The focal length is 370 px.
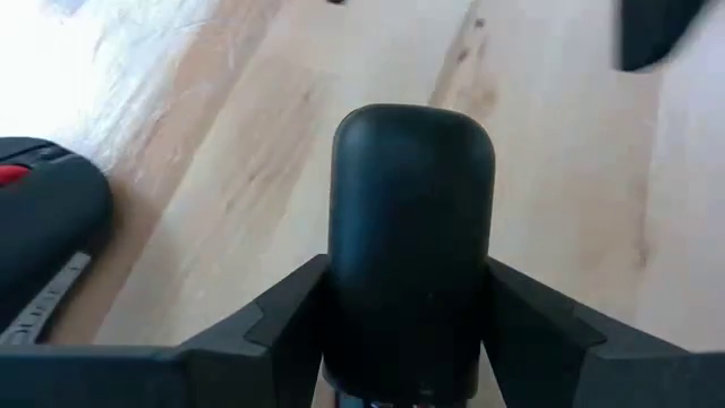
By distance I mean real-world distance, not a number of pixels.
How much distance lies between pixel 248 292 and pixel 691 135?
0.628 ft

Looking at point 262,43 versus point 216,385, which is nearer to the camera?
point 216,385

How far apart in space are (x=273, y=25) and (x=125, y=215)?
0.102 m

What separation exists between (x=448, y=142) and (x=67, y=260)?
123mm

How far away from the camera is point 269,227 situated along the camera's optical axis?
5.45 inches

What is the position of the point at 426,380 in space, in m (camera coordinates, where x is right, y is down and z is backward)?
(0.014, 0.041, -0.086)

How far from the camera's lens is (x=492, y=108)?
15.5 cm

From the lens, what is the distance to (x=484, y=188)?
8.9cm

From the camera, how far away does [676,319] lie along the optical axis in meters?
0.133

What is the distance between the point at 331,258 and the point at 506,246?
0.256 feet

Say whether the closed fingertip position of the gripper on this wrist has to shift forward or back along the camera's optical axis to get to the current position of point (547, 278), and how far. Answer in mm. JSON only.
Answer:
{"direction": "forward", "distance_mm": 26}

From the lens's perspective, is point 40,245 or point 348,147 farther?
point 40,245

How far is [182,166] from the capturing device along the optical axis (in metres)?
0.145

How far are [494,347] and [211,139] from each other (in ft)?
0.416

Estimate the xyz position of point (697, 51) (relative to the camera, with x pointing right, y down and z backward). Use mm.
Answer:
(152, -71, -167)

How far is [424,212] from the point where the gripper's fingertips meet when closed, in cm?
3.0

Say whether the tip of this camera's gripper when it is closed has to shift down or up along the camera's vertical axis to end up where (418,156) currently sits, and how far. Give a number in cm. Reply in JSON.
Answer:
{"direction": "up", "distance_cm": 3.1}

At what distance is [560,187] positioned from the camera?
0.479 ft

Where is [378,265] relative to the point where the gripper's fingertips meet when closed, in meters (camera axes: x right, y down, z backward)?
(-0.007, -0.005, 0.024)

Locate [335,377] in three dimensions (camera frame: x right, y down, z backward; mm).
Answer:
(-7, 42, -90)

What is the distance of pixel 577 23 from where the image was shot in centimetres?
16.9

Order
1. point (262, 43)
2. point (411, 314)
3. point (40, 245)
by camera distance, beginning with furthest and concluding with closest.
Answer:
point (262, 43), point (40, 245), point (411, 314)

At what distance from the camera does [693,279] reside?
0.450 feet

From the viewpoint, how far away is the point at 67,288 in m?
0.121

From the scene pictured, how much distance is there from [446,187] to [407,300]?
1.10 inches

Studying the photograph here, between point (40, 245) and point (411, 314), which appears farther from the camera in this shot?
point (40, 245)

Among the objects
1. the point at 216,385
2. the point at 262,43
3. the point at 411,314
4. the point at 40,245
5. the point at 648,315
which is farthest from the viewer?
the point at 262,43
